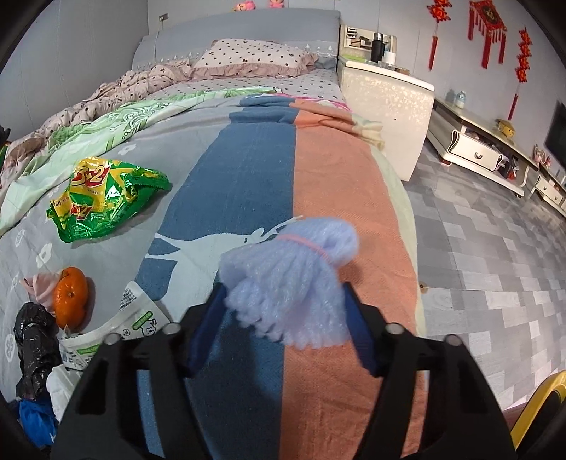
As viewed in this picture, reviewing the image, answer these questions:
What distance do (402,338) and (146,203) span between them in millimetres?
264

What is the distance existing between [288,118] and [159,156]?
226 millimetres

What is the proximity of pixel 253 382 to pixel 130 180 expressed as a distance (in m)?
0.22

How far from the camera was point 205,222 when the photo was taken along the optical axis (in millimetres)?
187

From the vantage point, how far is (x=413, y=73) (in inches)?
53.52

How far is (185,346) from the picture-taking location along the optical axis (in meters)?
0.07

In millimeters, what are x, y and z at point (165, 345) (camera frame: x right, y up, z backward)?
(-43, -42, -62)

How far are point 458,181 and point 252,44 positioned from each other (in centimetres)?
179.3

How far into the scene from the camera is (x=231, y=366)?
0.11 metres

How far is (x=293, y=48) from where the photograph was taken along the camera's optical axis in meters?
1.09

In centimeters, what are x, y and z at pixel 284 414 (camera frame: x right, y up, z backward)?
(0.0, -10.4, -9.1)

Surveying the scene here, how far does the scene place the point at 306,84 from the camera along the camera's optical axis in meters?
0.82

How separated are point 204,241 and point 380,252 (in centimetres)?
14.7

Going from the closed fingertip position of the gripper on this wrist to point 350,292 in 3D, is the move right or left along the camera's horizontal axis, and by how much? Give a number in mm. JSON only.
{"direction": "right", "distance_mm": 34}

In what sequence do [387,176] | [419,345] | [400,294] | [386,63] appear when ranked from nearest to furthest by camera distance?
[419,345] < [400,294] < [387,176] < [386,63]

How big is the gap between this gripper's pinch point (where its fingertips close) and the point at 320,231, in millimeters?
42

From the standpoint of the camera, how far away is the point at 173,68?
1.07m

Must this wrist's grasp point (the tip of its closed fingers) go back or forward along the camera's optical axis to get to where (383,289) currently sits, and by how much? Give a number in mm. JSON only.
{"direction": "forward", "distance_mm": 21}

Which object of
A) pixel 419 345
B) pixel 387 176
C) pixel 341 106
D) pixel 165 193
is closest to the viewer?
pixel 419 345

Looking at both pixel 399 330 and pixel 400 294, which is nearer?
pixel 399 330

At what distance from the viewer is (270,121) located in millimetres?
343

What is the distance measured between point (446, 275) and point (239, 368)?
93.9cm

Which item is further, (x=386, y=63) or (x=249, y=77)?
(x=249, y=77)

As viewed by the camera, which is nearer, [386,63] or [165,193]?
[165,193]

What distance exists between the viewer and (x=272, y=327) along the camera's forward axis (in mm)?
118

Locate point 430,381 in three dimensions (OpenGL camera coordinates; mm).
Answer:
(57, -59, -54)

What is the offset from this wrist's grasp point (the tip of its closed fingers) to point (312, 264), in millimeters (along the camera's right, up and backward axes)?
(15, 17, 8)
